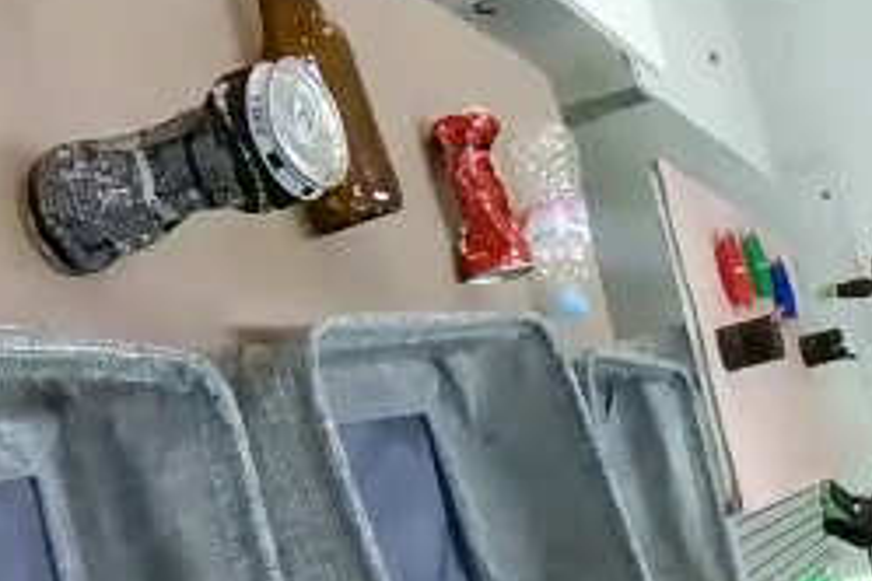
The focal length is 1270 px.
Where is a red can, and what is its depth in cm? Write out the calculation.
Pixel: (471, 190)
Edge pixels: (460, 112), (499, 279)
Span in pixels = √((499 − 460)² + (279 − 112)²) = 171 px
Real span ≈ 12.5 cm
Distance from the camera = focal length × real span / span in pixels = 1270 × 12.5 / 171 = 92.8 cm
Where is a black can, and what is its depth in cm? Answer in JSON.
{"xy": [173, 176], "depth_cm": 47.6}
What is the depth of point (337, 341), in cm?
56.1
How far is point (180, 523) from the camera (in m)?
0.467
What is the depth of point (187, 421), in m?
0.468
